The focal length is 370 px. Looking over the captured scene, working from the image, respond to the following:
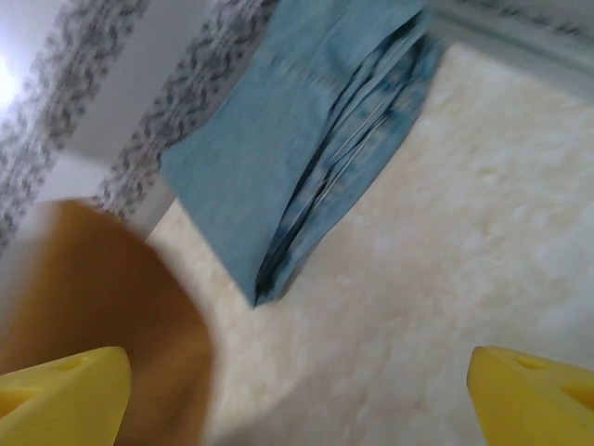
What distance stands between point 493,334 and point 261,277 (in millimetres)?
215

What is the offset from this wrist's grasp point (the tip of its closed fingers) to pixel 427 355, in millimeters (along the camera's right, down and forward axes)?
(104, 67, 197)

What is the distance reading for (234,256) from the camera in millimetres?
396

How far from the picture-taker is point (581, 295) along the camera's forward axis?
240mm

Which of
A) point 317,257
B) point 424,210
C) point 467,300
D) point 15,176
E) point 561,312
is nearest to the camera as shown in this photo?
point 561,312

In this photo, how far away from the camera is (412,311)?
1.010 ft

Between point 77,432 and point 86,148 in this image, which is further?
point 86,148

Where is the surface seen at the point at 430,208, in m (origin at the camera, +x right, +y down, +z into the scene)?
(0.118, -0.016, 0.322)

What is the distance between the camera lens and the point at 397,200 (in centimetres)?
34.5

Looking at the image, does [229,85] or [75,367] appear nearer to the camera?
[75,367]

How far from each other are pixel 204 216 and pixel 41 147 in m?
0.231

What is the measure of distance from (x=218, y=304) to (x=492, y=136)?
1.159 feet

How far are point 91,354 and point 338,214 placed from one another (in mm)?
307

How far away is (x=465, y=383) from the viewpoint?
26.9cm

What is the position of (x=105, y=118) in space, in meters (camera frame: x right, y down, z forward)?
(-0.256, -0.145, 0.484)

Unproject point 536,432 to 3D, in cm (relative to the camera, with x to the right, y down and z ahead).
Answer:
(4.6, 3.9, 6.9)

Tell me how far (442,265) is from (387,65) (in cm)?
18.6

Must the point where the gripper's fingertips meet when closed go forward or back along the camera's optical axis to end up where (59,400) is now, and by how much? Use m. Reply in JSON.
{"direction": "back", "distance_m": 0.026}

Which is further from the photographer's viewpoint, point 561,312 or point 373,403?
point 373,403

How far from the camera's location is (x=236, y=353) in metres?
0.420

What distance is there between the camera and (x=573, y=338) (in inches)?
9.33

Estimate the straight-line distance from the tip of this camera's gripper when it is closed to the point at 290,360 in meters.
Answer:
0.295

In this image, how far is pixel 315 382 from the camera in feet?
1.140

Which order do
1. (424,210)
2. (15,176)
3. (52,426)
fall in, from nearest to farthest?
(52,426), (424,210), (15,176)

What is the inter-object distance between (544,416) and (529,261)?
23.3 centimetres

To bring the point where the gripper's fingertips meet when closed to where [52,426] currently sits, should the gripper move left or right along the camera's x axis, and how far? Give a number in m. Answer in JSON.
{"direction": "left", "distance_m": 0.045}

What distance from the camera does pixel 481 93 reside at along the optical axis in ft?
1.053
